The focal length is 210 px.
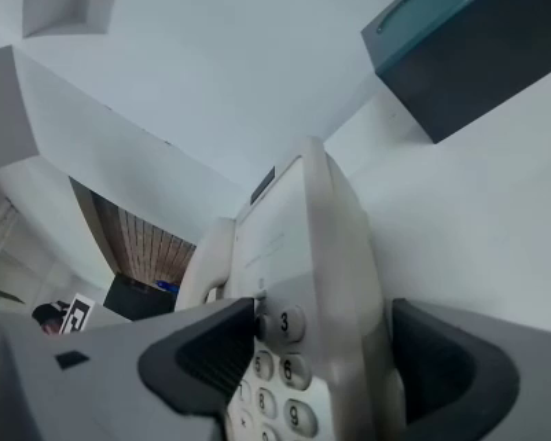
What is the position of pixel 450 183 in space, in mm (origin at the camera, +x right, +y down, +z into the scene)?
(102, -20, 94)

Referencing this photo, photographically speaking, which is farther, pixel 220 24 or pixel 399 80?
pixel 220 24

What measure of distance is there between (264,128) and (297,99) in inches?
3.28

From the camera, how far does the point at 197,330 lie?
0.065m

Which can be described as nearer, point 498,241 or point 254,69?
point 498,241

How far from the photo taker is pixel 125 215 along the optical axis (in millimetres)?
1050

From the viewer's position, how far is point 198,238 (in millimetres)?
638

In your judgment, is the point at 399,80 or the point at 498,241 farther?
the point at 399,80

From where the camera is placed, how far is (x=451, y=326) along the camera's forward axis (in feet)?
0.161

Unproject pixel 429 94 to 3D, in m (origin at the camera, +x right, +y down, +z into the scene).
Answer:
(0.085, -0.071, 0.083)

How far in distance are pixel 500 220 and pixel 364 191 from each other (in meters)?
0.107

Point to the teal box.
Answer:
(517, 3)

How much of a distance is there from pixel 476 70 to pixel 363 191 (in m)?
0.121

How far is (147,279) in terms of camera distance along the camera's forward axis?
2.259 m

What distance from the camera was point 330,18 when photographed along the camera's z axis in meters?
0.196

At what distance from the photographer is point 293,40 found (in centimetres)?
23.1

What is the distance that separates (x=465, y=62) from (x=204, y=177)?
0.419 metres

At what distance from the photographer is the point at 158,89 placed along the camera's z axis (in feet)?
1.050

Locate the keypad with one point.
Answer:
(282, 400)
